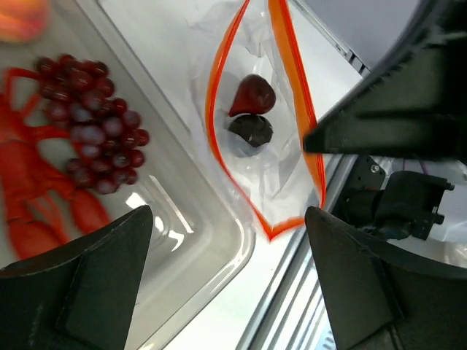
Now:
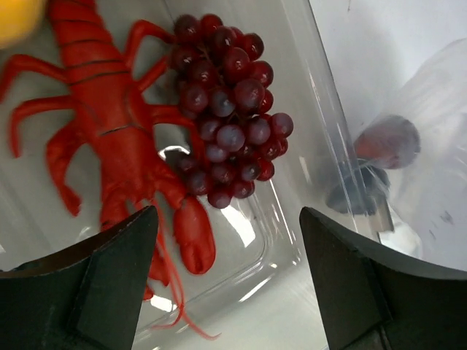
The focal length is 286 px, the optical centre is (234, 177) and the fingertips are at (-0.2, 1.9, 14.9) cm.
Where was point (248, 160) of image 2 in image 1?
[116, 151]
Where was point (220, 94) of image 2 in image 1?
[74, 105]
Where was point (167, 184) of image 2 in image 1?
[57, 183]
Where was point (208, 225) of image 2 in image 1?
[101, 210]
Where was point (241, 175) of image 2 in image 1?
[114, 163]
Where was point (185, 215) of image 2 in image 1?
[78, 204]
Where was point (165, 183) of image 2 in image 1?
[54, 182]
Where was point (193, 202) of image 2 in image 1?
[82, 193]
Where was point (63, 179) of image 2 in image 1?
out of view
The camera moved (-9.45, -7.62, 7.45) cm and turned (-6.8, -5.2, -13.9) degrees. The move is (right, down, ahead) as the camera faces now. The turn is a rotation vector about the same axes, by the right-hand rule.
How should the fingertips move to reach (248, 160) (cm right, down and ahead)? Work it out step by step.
In image 1: (116, 151)
Lens distortion: small
Corrected for the turn = (116, 151) rotated by (6.8, 5.2, 13.9) degrees = (156, 93)
Shift in x = 156 - 248 = -92 px
Pixels from centre = 156 - 234 = -78 px
Depth = (focal length · move right - pixels from centre · move ahead) / shift = (286 · (-9.45) - (-78) · 7.45) / (-92) = (-2702.7 - (-581.1)) / (-92) = -2121.6 / (-92) = 23.1 cm
Right of the camera = (x - centre x) · depth / focal length = (248 - 234) · 23.1 / 286 = 1.1 cm
Down from the camera = (y - centre y) · depth / focal length = (160 - 177) · 23.1 / 286 = -1.4 cm
From the fingertips = (right, down, depth) - fingertips = (1.1, -1.4, 23.1) - (-0.2, 1.9, 14.9) = (1.3, -3.3, 8.2) cm
Would closing now pinch that exact spot? no
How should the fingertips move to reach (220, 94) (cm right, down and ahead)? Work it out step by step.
In image 1: (74, 105)
Lens distortion: small
Corrected for the turn = (74, 105) rotated by (6.8, 5.2, 13.9) degrees = (126, 38)
Shift in x = 126 - 220 = -94 px
Pixels from centre = 126 - 234 = -108 px
Depth = (focal length · move right - pixels from centre · move ahead) / shift = (286 · (-9.45) - (-108) · 7.45) / (-94) = (-2702.7 - (-804.6)) / (-94) = -1898.1 / (-94) = 20.2 cm
Right of the camera = (x - centre x) · depth / focal length = (220 - 234) · 20.2 / 286 = -1.0 cm
Down from the camera = (y - centre y) · depth / focal length = (94 - 177) · 20.2 / 286 = -5.9 cm
From the fingertips = (right, down, depth) - fingertips = (-1.0, -5.9, 20.2) - (-0.2, 1.9, 14.9) = (-0.8, -7.8, 5.3) cm
Would closing now pinch that exact spot? no
